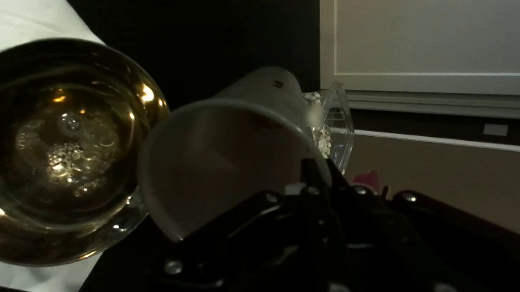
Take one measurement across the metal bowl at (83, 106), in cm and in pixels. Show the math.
Real span: about 12.3 cm
Edges: (84, 41), (84, 258)
Span in pixels = 258 - 41 = 217 px
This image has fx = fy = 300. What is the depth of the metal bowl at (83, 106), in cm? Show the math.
Depth = focal length * real span / span in pixels = 300 * 12.3 / 217 = 17.0 cm
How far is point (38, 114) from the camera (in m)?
0.171
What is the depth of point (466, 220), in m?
0.106
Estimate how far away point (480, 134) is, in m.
1.687
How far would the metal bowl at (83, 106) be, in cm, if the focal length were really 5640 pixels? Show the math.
Depth = focal length * real span / span in pixels = 5640 * 12.3 / 217 = 319.7 cm
